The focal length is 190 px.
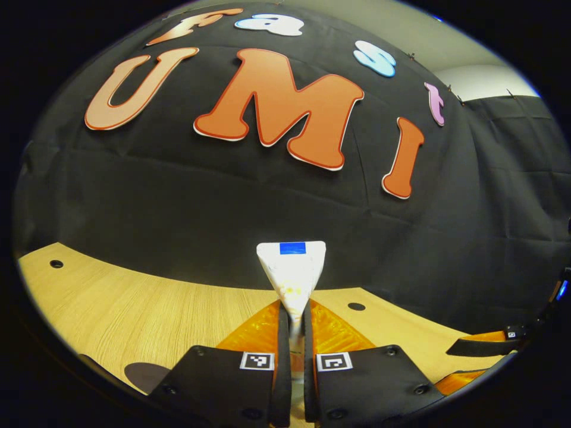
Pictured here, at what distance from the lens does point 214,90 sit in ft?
1.11

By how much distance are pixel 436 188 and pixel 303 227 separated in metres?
0.65

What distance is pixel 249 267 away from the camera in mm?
475

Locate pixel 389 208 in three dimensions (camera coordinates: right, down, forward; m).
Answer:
(0.359, -0.022, 0.587)

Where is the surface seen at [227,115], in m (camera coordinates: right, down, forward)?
(-0.134, -0.255, 0.367)

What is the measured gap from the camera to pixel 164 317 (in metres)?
0.26

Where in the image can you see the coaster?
(147, 375)

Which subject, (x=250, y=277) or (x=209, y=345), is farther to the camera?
(x=250, y=277)

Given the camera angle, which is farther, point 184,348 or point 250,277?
point 250,277

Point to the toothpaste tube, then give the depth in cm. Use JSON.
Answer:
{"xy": [292, 271], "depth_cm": 12.1}

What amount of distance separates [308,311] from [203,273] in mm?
413

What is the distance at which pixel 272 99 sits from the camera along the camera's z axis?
0.39 metres

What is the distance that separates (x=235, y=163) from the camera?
406mm

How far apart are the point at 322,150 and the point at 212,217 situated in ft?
1.08

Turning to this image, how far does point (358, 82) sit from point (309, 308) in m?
0.67

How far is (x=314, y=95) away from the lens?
0.41 m

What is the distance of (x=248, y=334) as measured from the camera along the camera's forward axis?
3.21 inches

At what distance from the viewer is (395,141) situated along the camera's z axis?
0.53m

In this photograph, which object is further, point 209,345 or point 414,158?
point 414,158
